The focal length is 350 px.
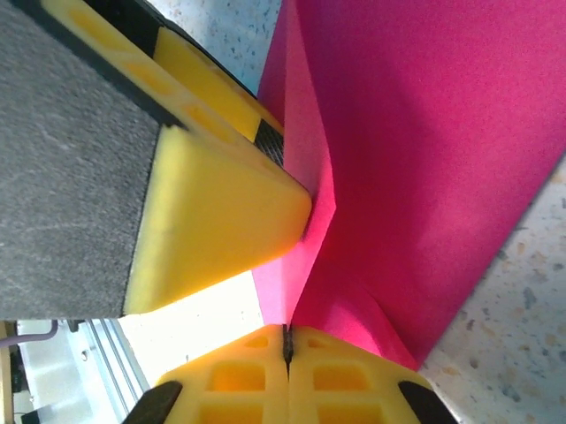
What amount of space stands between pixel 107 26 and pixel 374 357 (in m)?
0.082

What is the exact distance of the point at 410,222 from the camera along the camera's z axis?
3.52 inches

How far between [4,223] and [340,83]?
8.7 cm

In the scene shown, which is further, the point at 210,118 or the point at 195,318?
the point at 195,318

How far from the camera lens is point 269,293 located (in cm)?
13.4

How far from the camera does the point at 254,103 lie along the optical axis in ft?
0.373

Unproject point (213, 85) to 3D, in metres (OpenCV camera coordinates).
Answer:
(-0.021, -0.039, 0.104)

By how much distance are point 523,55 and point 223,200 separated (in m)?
0.068

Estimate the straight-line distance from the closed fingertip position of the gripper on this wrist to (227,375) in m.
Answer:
0.025

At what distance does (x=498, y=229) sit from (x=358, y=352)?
1.62 inches

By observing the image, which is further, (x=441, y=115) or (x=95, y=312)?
(x=441, y=115)

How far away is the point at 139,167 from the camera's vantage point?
0.050 m

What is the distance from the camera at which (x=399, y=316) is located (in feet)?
0.307

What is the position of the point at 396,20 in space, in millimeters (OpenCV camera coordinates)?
(29, -50, 88)

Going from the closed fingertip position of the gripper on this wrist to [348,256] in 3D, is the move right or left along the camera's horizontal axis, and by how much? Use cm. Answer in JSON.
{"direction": "right", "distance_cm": 1.8}

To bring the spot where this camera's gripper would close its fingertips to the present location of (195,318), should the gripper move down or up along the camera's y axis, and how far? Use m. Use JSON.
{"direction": "down", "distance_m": 0.019}

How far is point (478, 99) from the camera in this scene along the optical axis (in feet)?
0.252

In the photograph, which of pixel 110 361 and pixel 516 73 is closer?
pixel 516 73

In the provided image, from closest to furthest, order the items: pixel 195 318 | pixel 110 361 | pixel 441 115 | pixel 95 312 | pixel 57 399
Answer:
pixel 95 312 < pixel 441 115 < pixel 195 318 < pixel 110 361 < pixel 57 399

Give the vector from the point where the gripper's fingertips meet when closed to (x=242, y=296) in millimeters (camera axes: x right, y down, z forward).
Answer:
(-19, 0, 55)

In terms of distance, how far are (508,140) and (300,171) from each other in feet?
0.156

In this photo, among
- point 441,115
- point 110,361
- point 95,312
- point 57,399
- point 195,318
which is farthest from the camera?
point 57,399

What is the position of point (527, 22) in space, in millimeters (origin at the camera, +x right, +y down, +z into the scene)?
(49, -39, 69)

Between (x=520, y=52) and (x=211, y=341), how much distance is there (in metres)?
0.161

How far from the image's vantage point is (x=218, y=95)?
10.5cm

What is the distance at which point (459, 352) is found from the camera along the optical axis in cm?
8.5

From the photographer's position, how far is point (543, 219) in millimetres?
70
